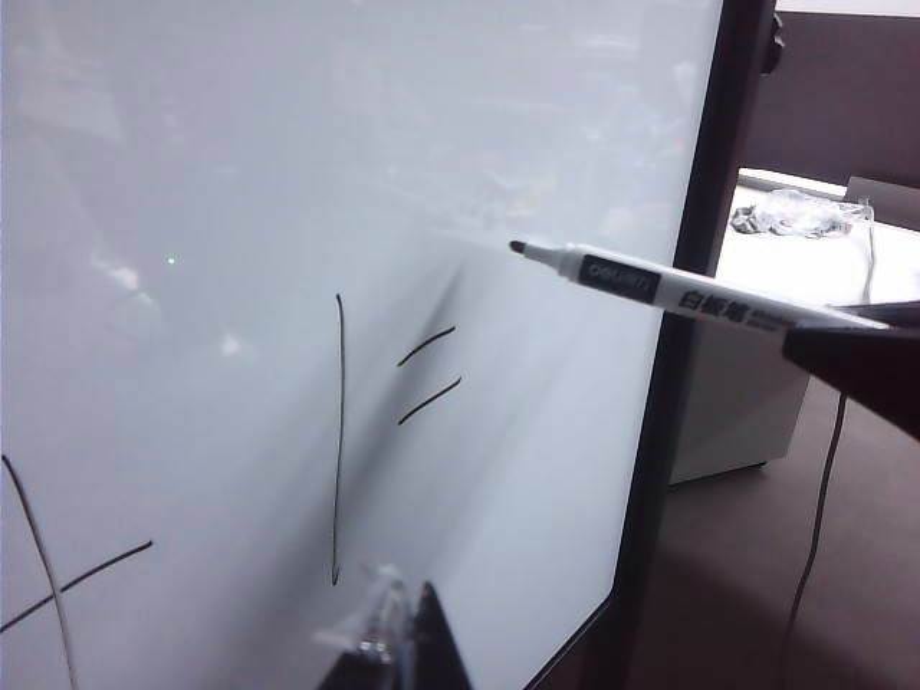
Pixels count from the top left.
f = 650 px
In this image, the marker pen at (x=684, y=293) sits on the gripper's right.
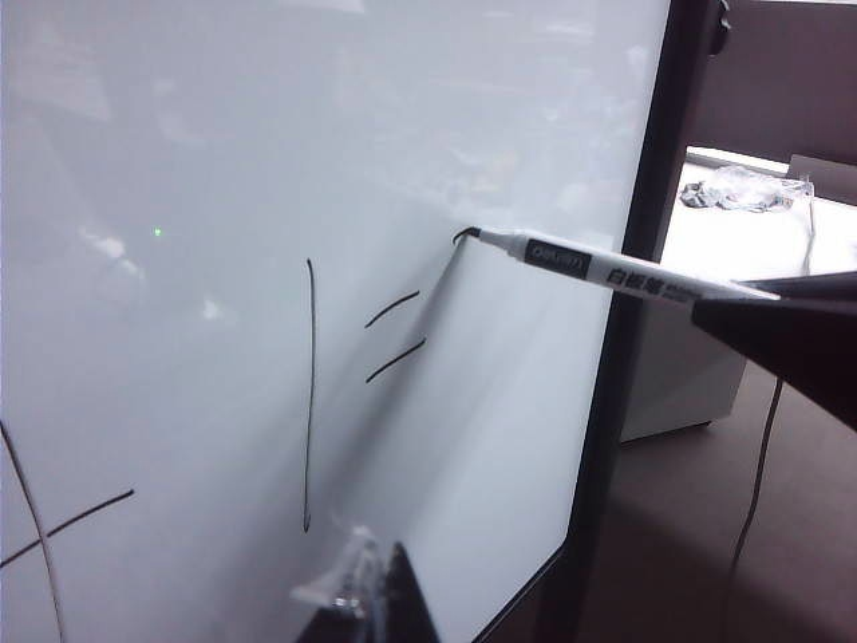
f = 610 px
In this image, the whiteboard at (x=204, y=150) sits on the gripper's left.
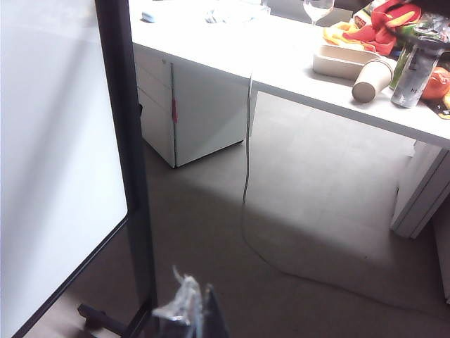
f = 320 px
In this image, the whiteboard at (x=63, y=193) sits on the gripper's left.
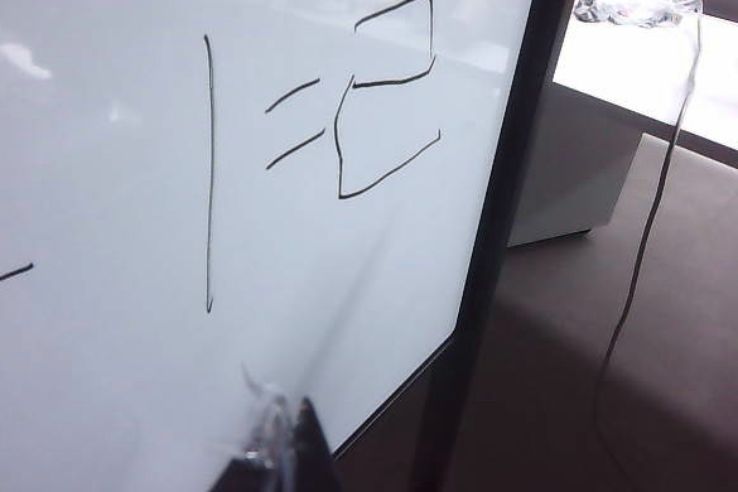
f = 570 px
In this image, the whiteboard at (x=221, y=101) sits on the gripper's left.
